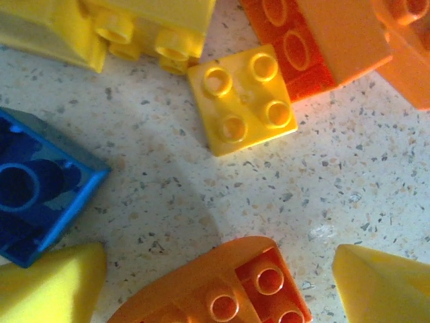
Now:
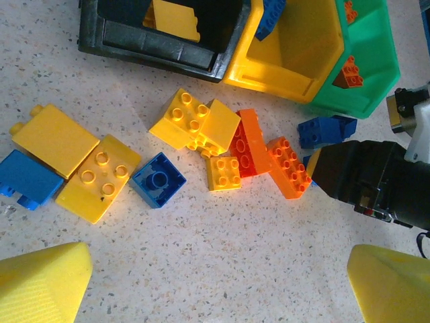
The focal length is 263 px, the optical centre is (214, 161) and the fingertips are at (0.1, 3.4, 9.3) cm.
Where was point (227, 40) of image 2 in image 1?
out of view
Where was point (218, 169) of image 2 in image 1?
[216, 95]
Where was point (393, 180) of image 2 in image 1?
out of view
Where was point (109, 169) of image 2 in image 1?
out of view
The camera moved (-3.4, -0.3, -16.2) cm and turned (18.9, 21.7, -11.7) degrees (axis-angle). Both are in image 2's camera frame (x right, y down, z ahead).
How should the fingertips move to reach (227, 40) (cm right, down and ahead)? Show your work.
Match in image 1: out of view, so can't triangulate
Depth by eye ≈ 22.2 cm
Right of the camera = (x - centre x) × depth / focal length = (227 - 214) × 22.2 / 263 = 1.1 cm
Down from the camera = (y - centre y) × depth / focal length = (40 - 161) × 22.2 / 263 = -10.2 cm
Offset = (right, down, depth) - fingertips = (1.1, -10.2, 22.2) - (0.1, 3.4, 9.3) = (1.0, -13.6, 12.9) cm
Between the fingers? no
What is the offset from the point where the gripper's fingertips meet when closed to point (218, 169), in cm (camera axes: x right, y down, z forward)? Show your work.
Match in image 1: (216, 95)
Lens distortion: small
Corrected for the turn = (216, 95) rotated by (-18.9, -21.7, 11.7) degrees = (118, 173)
Parallax in x = 118 - 218 = -100 px
Pixels from centre = 118 - 214 = -96 px
Depth = (focal length × move right - pixels from centre × move ahead) / parallax = (263 × (-3.4) - (-96) × (-16.2)) / (-100) = (-894.2 - 1555.2) / (-100) = -2449.4 / (-100) = 24.5 cm
Right of the camera = (x - centre x) × depth / focal length = (218 - 214) × 24.5 / 263 = 0.4 cm
Down from the camera = (y - centre y) × depth / focal length = (169 - 161) × 24.5 / 263 = 0.7 cm
Offset = (right, down, depth) - fingertips = (0.4, 0.7, 24.5) - (0.1, 3.4, 9.3) = (0.3, -2.7, 15.2) cm
Between the fingers? no
